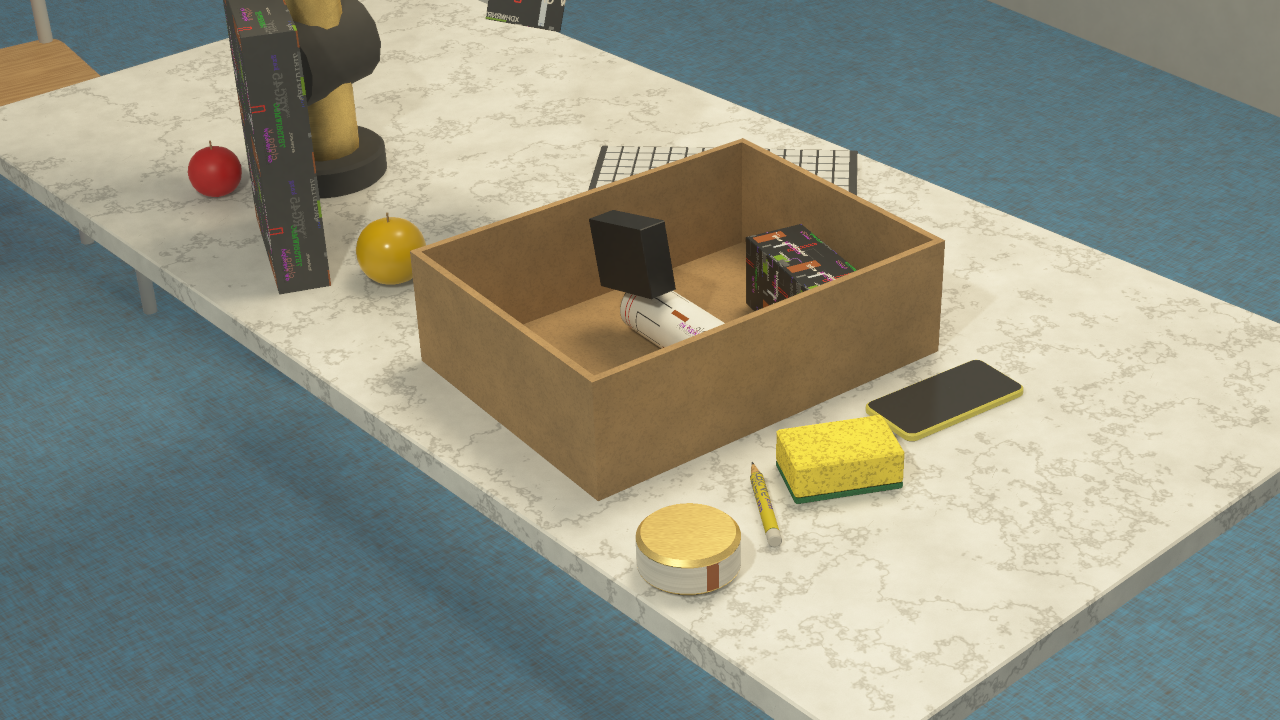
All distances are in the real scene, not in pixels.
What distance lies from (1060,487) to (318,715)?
142.7 centimetres

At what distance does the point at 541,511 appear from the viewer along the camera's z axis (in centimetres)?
156.6

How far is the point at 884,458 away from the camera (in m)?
1.557

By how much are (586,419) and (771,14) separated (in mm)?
3659

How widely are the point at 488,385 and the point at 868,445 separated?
355 mm

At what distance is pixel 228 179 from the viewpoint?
208.8cm

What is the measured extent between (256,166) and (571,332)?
37.5 centimetres

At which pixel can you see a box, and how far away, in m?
(632, 254), 1.735 m

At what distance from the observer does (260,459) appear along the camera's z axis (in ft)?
10.626

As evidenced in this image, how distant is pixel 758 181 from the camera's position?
191.0cm

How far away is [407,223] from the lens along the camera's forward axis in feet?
6.236

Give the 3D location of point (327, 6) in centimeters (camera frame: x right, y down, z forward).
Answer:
(-34.5, -39.0, 202.8)

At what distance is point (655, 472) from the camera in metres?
1.604

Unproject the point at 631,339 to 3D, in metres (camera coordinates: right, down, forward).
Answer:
(-0.008, -0.020, 1.803)

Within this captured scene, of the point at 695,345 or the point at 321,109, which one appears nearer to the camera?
the point at 695,345

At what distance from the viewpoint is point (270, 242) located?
1.892 meters

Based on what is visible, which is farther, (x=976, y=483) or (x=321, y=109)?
(x=321, y=109)

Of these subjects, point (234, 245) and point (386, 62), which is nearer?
point (234, 245)
